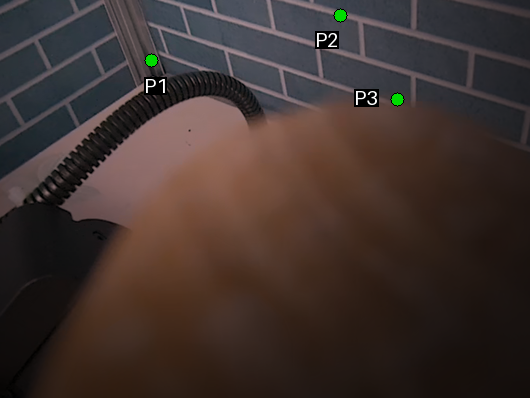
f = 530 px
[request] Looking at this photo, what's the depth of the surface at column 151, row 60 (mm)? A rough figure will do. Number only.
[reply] 857
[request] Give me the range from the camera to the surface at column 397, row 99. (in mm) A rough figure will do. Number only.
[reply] 590
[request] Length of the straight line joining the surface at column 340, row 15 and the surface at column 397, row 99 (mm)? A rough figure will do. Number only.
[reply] 103
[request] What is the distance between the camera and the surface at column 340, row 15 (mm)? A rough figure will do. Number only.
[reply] 581
